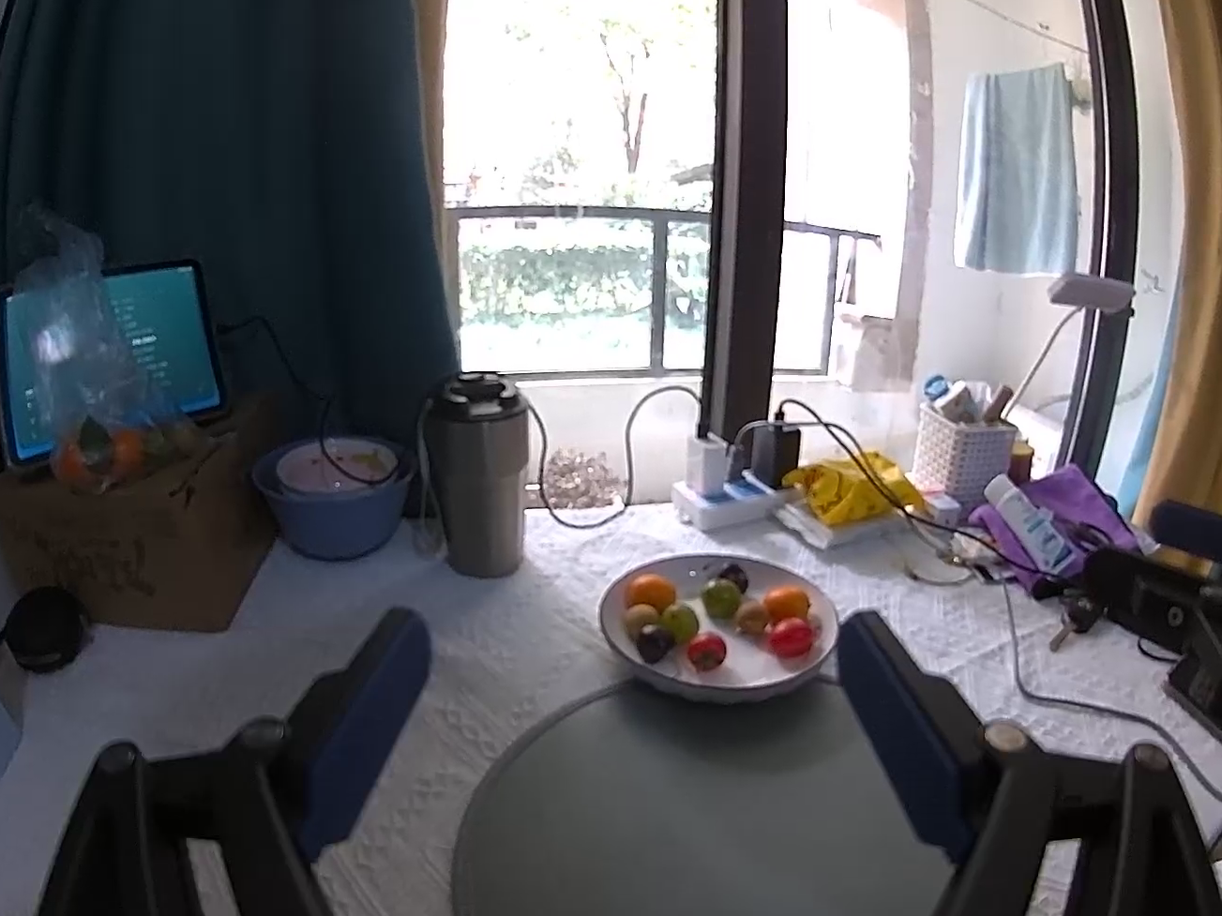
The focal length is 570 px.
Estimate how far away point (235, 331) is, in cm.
49.5
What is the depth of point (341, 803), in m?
0.072
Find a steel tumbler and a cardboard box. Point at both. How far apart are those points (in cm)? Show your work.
Steel tumbler: at (486, 484), depth ≈ 46.0 cm
Cardboard box: at (137, 545), depth ≈ 31.7 cm
Difference across the image ≈ 26.4 cm
Depth difference = 46.0 - 31.7 = 14.3 cm
Distance = sqrt(difference across the image^2 + depth difference^2) = sqrt(26.4^2 + 14.3^2) = 30.0 cm
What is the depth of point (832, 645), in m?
0.368
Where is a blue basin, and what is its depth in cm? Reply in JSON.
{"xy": [337, 504], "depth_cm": 44.5}
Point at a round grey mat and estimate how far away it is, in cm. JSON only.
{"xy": [700, 873], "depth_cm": 23.6}
